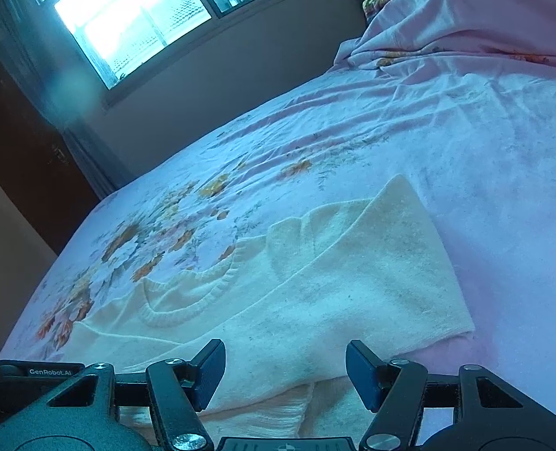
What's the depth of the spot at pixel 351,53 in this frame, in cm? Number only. 84.5
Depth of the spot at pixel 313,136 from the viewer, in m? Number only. 0.541
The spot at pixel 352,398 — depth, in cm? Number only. 17.0
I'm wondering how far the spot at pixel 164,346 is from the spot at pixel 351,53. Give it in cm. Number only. 88.5
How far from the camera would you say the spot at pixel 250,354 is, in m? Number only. 0.236
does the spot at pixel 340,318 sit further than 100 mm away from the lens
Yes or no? Yes
